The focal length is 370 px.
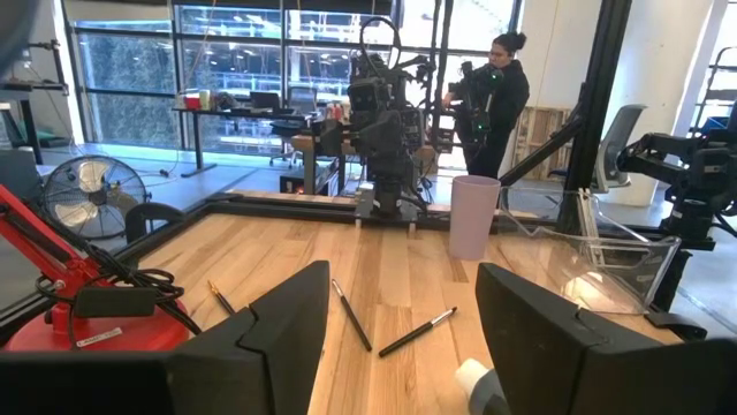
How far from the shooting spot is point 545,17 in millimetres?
4046

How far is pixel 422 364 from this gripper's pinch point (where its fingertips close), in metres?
0.299

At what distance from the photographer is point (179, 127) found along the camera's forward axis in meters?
4.598

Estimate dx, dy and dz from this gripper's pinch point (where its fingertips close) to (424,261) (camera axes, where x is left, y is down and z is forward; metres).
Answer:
(-0.077, 0.063, 0.502)

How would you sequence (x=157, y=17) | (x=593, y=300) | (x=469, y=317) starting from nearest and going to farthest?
1. (x=469, y=317)
2. (x=593, y=300)
3. (x=157, y=17)

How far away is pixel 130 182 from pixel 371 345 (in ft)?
9.500

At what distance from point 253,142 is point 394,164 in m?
4.114

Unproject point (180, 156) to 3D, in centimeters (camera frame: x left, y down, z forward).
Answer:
(238.7, -68.7, 464.7)

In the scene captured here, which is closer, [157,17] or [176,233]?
[176,233]

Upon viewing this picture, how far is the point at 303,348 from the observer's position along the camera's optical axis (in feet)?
0.256

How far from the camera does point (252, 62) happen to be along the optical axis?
4.476 m

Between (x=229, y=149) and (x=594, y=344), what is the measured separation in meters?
4.848

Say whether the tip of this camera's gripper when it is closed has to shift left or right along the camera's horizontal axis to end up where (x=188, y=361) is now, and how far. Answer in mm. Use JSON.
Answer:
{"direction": "left", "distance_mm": 29}

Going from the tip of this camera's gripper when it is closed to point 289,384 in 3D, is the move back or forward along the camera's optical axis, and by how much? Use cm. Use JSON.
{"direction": "back", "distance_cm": 3.9}

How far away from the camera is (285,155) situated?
14.323 feet

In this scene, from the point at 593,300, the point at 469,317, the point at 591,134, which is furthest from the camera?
the point at 591,134

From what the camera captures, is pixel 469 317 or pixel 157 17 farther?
pixel 157 17

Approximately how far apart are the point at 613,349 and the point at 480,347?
14.84 inches

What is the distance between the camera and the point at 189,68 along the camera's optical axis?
449.1 centimetres

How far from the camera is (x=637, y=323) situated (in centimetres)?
46.8

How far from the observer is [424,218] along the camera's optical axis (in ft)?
2.484

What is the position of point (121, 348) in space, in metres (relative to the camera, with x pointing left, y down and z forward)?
(0.223, 0.123, 0.331)

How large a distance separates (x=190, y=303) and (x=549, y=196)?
2.209ft

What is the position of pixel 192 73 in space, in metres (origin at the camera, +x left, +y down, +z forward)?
(2.164, -1.675, 4.504)

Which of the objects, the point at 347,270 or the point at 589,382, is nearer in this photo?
the point at 589,382

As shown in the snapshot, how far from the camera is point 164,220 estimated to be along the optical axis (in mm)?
682

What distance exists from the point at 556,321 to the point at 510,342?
1.9cm
